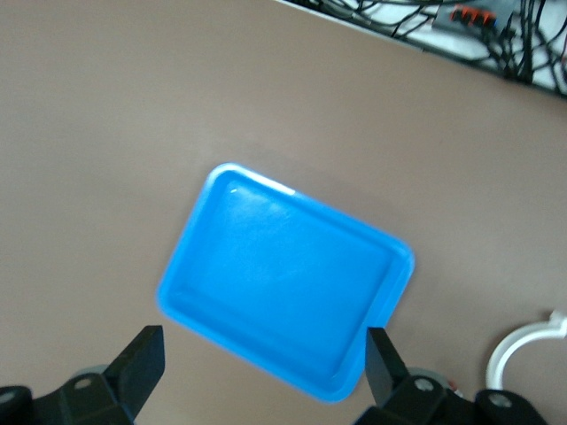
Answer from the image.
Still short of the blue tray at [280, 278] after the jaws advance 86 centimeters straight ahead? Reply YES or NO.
NO
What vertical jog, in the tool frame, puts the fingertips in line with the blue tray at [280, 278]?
down 6.9 centimeters
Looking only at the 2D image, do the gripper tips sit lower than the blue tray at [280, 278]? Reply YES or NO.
YES
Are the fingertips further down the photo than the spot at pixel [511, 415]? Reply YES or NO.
NO
